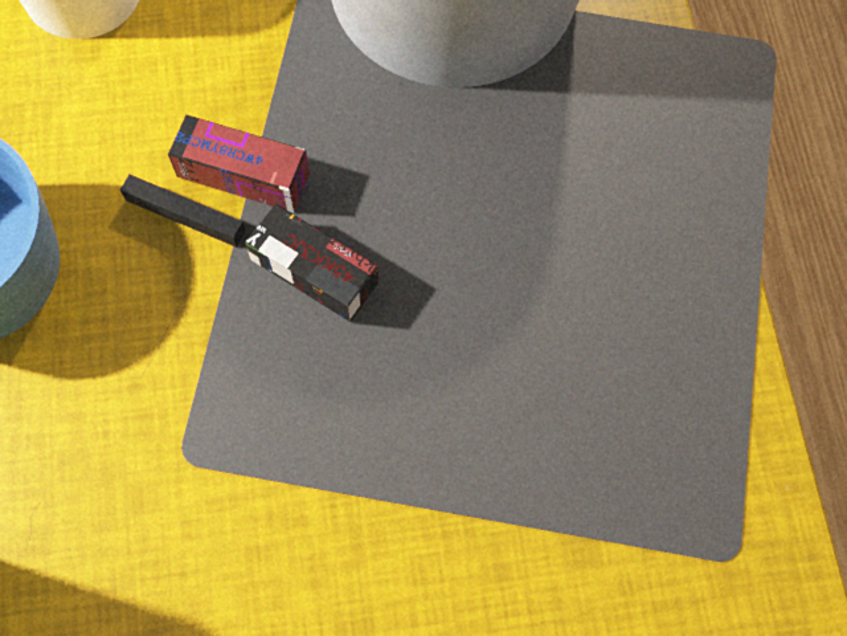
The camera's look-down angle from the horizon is 70°.
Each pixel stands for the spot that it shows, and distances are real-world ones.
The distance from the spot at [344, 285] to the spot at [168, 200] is 10 cm.
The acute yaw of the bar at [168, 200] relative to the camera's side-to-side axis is 24°.
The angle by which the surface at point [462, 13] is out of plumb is 5°.
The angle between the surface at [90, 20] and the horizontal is 86°.
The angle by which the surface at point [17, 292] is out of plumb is 6°.
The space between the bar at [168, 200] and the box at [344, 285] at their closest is 1 cm.
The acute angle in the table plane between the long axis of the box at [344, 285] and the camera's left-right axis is 33°.
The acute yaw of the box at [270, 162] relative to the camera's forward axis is 76°.
